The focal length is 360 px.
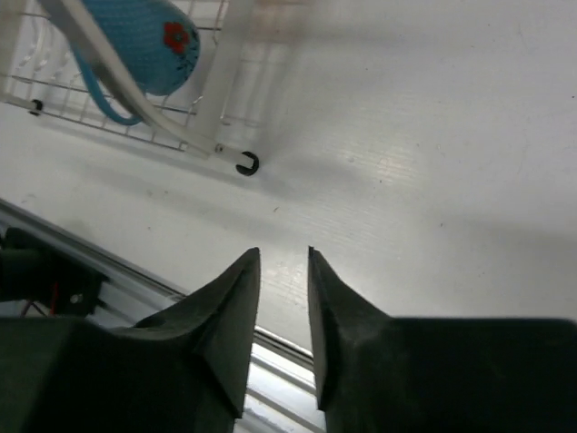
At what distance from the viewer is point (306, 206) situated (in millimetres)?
326

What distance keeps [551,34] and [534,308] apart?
0.198m

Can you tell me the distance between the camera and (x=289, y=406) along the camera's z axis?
0.315 m

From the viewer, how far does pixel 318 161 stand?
32.5 centimetres

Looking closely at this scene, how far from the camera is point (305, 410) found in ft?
1.011

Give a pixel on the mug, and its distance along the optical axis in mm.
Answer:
[147,44], 289 mm

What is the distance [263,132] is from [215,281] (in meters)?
0.267

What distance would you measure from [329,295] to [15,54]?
59.0cm

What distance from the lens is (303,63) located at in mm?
341

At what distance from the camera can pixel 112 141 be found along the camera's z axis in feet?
1.469

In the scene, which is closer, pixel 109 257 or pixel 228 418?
pixel 228 418

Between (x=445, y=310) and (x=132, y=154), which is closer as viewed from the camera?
(x=445, y=310)

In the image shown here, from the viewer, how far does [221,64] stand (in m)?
0.294

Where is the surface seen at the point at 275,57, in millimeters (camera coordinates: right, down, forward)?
(-13, -159, 354)

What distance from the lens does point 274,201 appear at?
0.341 m

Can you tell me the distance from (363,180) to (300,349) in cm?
15.9

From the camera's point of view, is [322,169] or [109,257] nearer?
[322,169]

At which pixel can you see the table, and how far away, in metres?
[283, 255], 0.332 metres

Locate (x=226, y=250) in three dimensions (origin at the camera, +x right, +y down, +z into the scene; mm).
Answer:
(-62, 35, 359)
